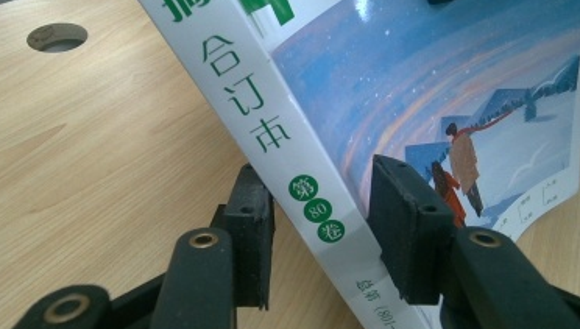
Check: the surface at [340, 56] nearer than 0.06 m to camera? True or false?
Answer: False
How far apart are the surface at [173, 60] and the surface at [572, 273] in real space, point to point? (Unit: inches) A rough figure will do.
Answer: 14
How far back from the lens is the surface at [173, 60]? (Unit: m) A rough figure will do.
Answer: 0.31
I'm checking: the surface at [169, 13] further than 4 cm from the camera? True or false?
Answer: True
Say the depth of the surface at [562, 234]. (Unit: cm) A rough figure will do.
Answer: 25
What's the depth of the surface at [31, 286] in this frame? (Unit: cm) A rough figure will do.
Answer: 18
